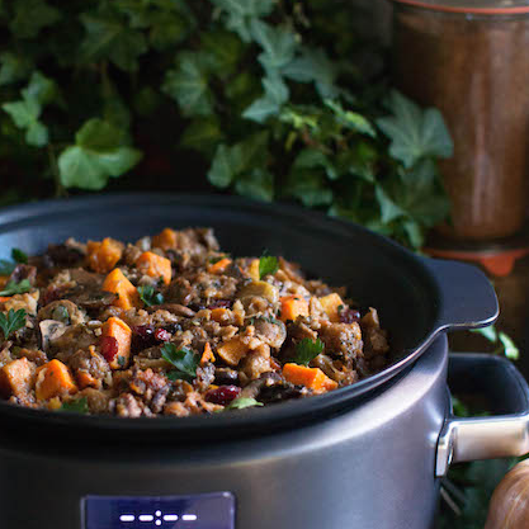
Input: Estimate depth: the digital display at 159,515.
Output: About 87.0 cm
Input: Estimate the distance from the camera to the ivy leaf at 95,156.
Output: About 121.9 cm
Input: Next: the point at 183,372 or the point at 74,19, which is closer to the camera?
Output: The point at 183,372
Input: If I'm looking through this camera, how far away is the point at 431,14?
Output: About 116.5 cm
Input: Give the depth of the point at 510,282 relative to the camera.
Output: About 123.6 cm
